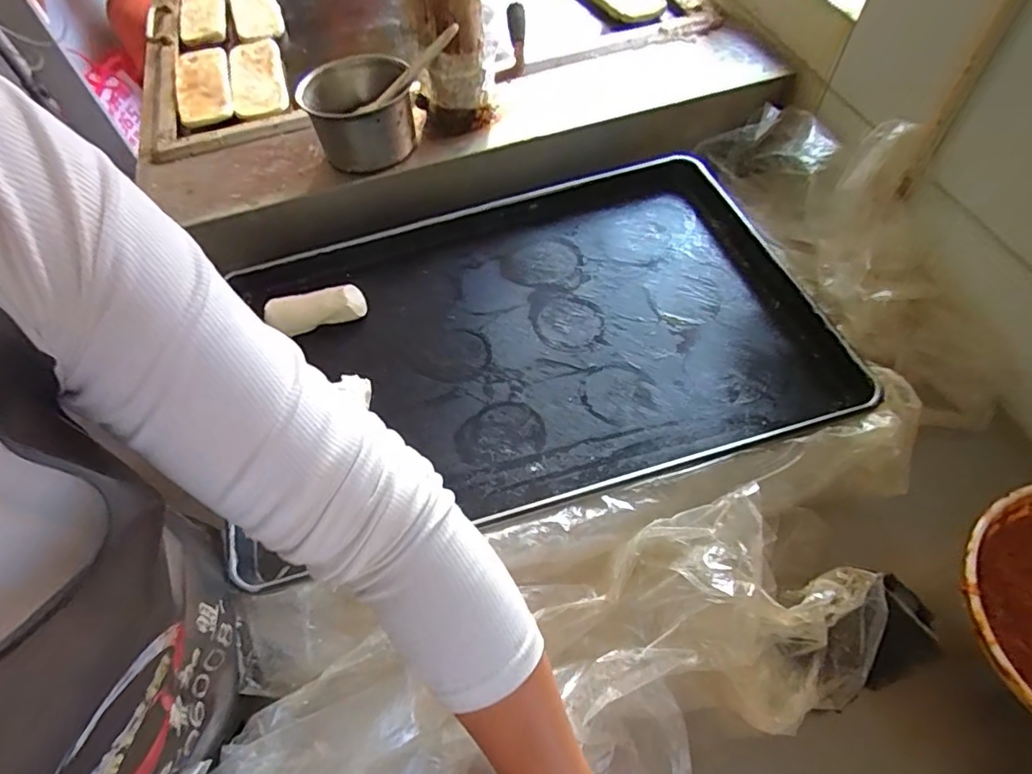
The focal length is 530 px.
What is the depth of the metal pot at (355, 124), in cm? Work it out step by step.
Opposite edges: (358, 55), (358, 176)
True span ≈ 14.6 cm
Span in pixels = 176 - 55 = 121 px
Depth = focal length · true span / span in pixels = 530 · 14.6 / 121 = 64.0 cm
